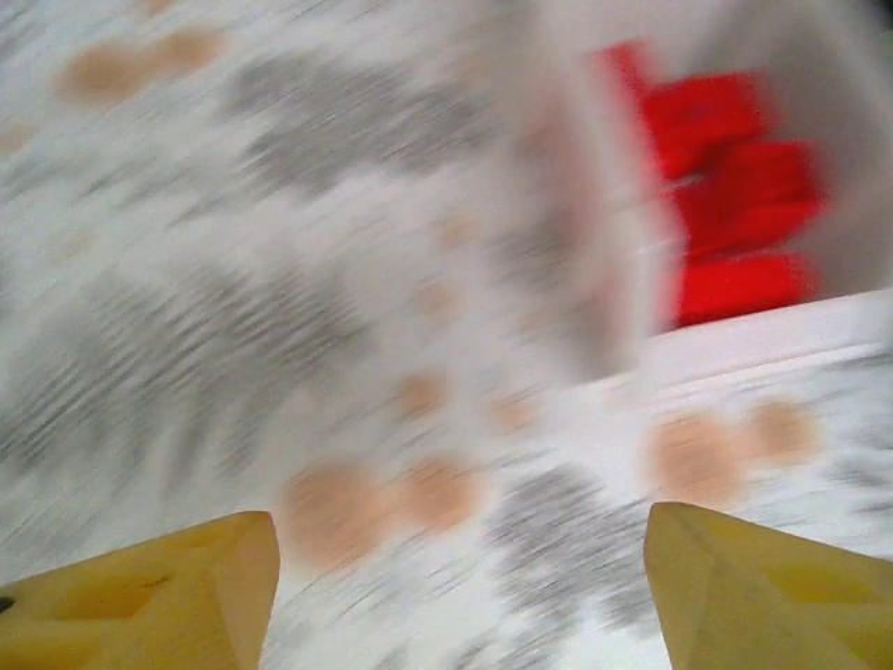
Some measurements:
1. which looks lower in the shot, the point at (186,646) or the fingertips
the point at (186,646)
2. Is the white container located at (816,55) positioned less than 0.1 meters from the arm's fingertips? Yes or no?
no
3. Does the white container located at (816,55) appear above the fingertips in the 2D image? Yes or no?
yes
